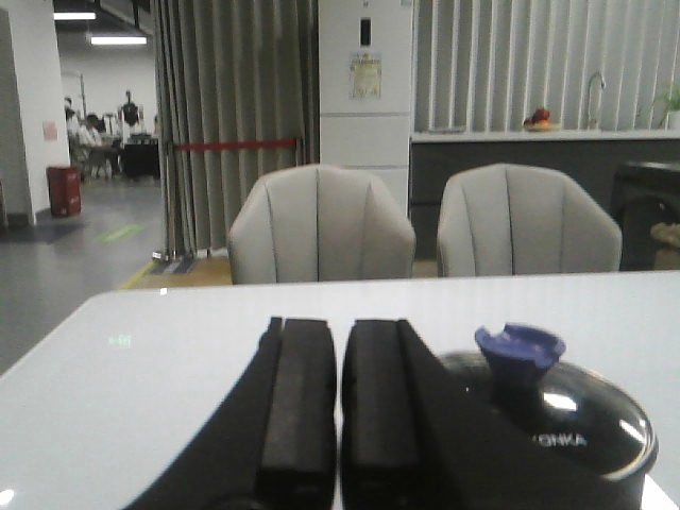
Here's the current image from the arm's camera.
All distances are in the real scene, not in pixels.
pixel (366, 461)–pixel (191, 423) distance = 0.491 metres
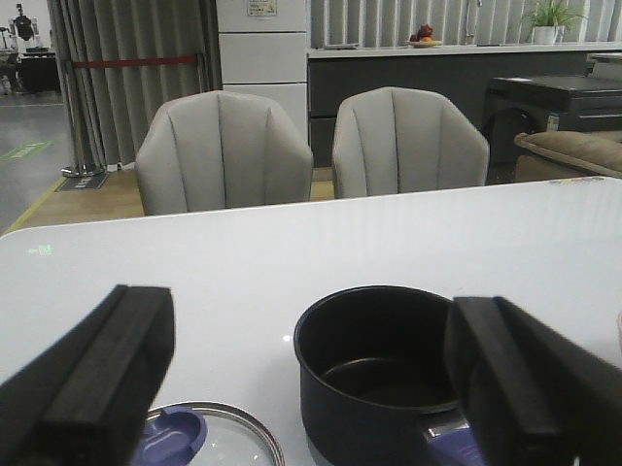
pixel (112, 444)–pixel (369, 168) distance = 1.423 metres
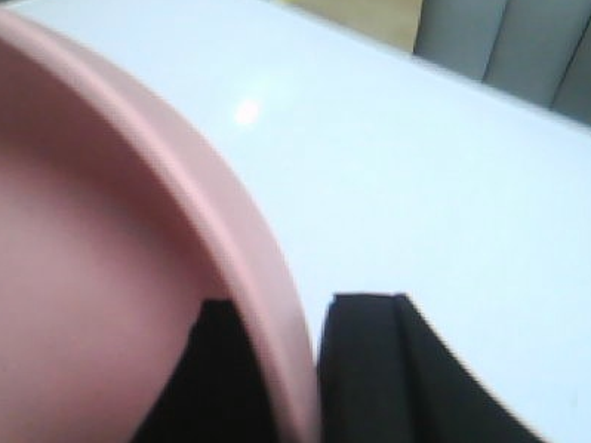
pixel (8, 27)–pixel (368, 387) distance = 0.065 metres
